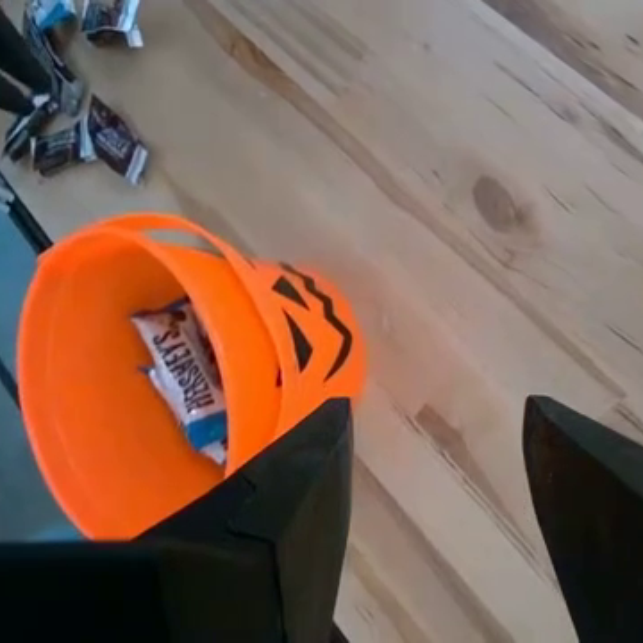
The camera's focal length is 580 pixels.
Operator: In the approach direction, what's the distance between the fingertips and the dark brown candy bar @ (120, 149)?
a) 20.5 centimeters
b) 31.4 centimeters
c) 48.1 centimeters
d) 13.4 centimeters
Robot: b
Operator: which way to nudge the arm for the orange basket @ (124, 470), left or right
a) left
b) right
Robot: a
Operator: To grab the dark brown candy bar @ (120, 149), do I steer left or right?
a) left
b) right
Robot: a
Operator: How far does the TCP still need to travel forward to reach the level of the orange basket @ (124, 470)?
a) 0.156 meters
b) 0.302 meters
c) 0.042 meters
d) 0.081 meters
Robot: a
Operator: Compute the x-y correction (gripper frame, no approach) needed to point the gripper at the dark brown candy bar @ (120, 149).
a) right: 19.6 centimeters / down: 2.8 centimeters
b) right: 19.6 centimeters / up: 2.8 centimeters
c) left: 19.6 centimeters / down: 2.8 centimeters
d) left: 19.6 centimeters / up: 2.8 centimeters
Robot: d
